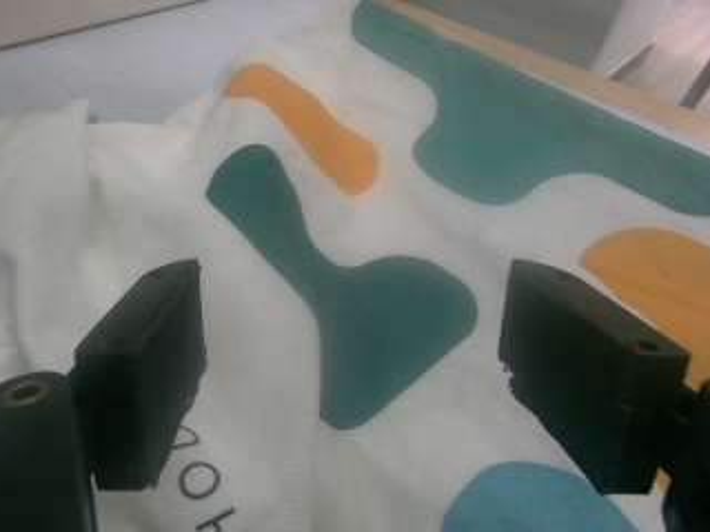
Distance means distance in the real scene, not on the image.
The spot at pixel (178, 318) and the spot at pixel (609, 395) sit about 6.9 centimetres from each other.
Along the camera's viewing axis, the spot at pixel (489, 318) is 18.5 centimetres out.
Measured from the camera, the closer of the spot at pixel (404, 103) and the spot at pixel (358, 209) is the spot at pixel (358, 209).
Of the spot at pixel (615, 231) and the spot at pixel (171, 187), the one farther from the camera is the spot at pixel (615, 231).
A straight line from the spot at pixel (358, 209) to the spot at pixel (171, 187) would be 8.6 centimetres long.
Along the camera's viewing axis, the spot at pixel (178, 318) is 8.0 centimetres out.
